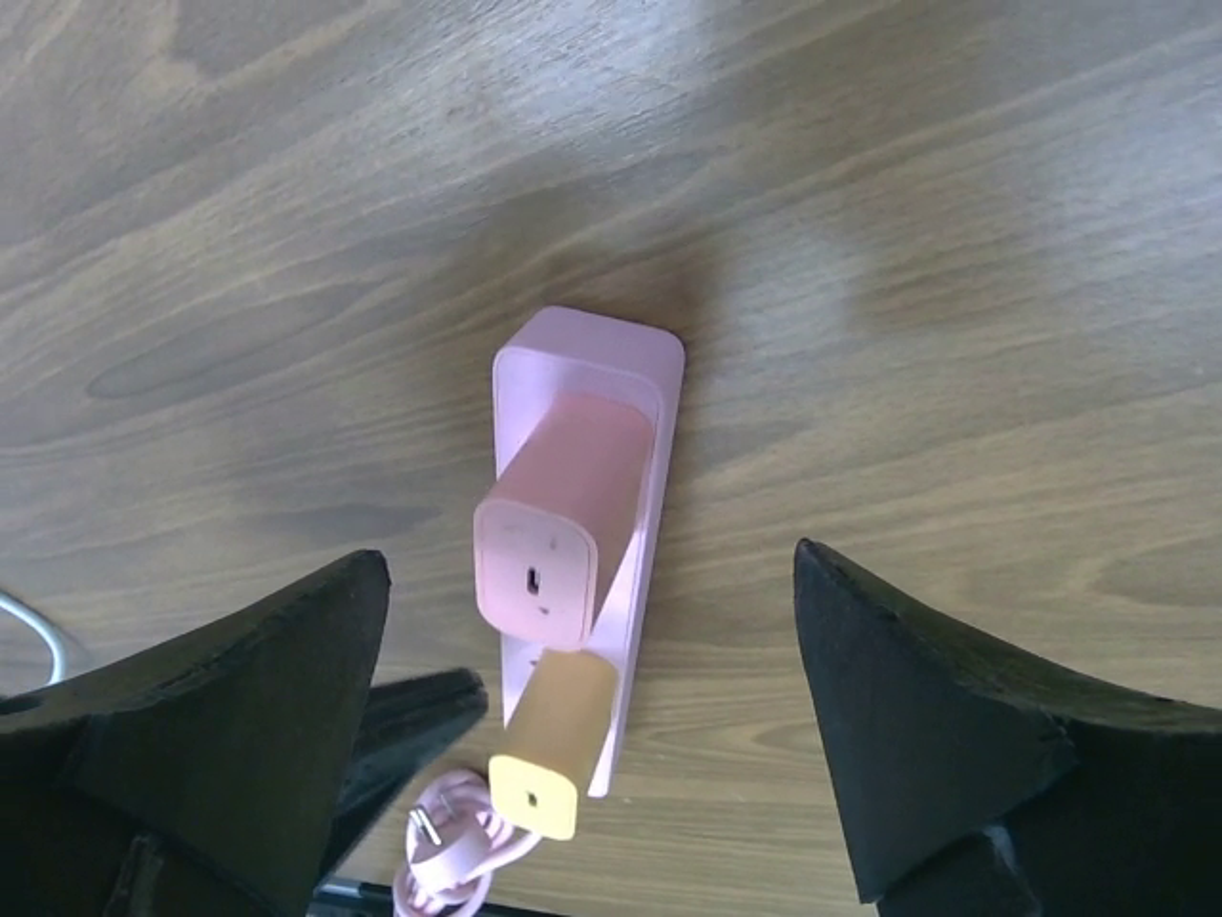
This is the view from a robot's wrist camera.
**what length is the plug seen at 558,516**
That's around 5.8 centimetres.

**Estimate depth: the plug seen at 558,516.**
It's roughly 14.9 centimetres from the lens.

